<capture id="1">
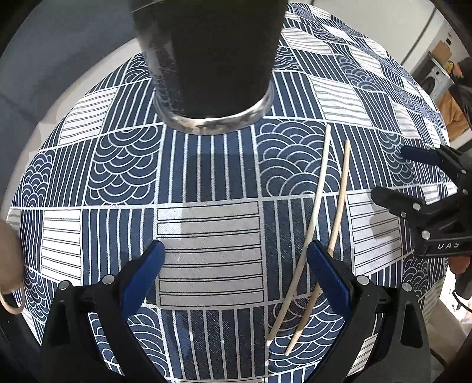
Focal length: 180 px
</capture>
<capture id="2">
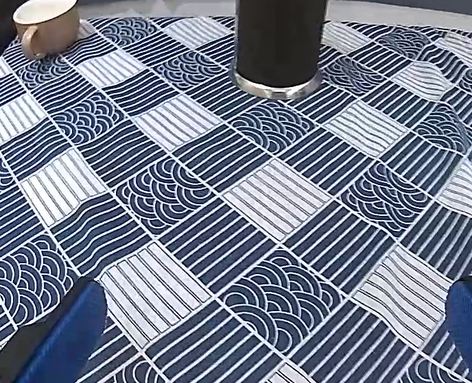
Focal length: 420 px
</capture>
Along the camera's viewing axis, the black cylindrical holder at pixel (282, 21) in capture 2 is 42.1 centimetres out.
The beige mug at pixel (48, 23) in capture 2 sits 50.3 centimetres from the camera.
